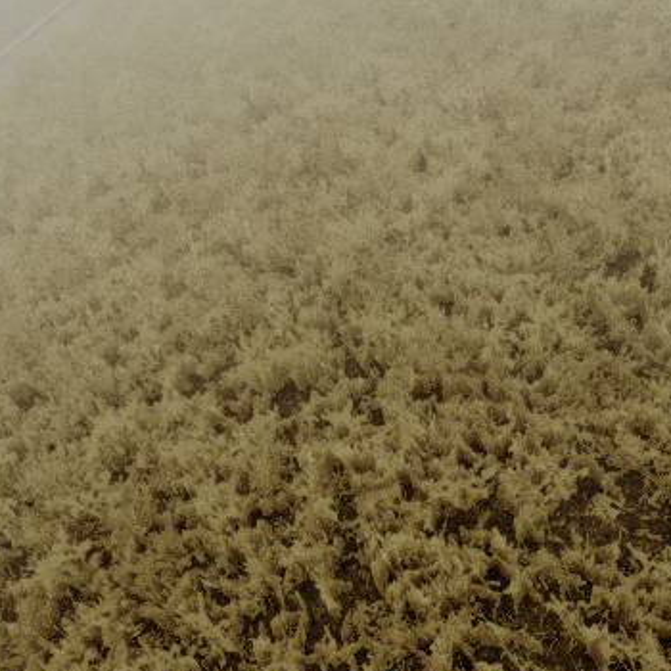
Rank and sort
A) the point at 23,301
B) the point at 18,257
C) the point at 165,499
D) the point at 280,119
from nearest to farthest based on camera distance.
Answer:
the point at 165,499 → the point at 23,301 → the point at 18,257 → the point at 280,119

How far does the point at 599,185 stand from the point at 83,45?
12.2 metres

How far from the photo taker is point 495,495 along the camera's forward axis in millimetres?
5493

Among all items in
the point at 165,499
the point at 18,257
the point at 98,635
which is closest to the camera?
the point at 98,635

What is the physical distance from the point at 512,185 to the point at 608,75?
2.64 m

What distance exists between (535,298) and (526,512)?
217 cm

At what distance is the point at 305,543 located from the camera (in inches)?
207

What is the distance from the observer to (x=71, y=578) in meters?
5.40

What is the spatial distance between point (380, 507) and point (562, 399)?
1.79 meters

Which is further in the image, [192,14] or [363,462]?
[192,14]

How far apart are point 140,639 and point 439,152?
6.36 metres

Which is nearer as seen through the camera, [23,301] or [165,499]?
[165,499]

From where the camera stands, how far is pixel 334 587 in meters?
5.12

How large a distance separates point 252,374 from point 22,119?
798 centimetres

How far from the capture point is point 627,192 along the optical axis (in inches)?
279

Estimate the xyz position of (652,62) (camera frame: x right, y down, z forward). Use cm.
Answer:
(393, -346, 783)

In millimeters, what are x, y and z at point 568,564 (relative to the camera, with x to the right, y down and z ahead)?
(1625, 1587, 5004)

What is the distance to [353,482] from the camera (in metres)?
5.54

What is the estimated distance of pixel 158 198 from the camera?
905 centimetres

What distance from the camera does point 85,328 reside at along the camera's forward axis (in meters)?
7.07

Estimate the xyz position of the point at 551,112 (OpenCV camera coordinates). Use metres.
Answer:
(2.75, -2.92, 7.99)

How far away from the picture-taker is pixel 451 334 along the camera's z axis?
19.4 feet

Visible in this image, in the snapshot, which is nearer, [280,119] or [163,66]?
[280,119]
